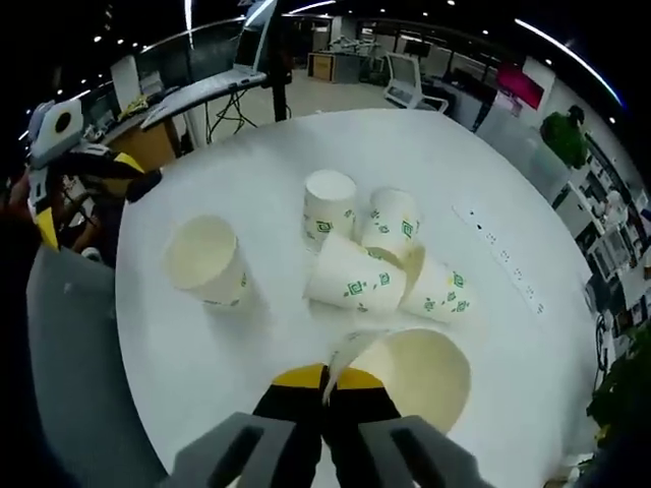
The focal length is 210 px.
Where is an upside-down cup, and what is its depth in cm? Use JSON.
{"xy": [329, 208], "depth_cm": 20.5}
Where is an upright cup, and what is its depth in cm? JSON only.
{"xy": [206, 259], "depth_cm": 15.2}
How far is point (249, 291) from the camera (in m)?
0.23
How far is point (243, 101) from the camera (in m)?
2.47
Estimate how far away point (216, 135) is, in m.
1.74
